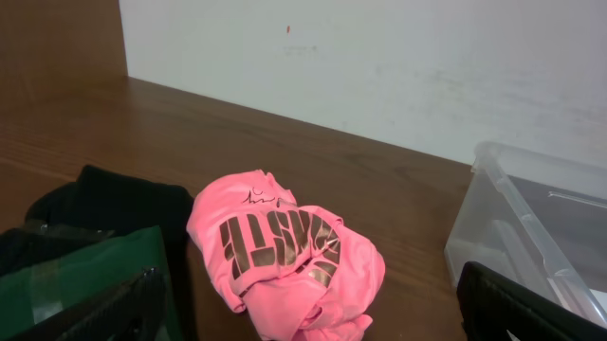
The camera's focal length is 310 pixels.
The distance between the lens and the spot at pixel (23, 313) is 16.2cm.
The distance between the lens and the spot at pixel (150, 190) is 30.5cm.
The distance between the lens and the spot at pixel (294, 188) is 42.9cm.
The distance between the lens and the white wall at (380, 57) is 53.5cm.
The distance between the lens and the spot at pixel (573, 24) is 44.7cm.
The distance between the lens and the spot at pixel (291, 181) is 44.4cm.
